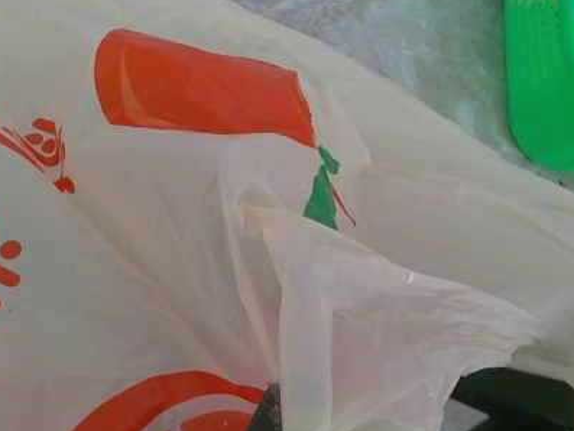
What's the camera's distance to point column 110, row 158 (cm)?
approximately 23.5 centimetres
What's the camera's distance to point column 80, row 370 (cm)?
approximately 21.2 centimetres
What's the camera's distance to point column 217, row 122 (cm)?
approximately 23.8 centimetres
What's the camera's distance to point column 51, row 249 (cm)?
approximately 22.4 centimetres
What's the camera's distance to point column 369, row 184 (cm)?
approximately 26.1 centimetres
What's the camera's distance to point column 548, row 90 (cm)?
approximately 34.1 centimetres
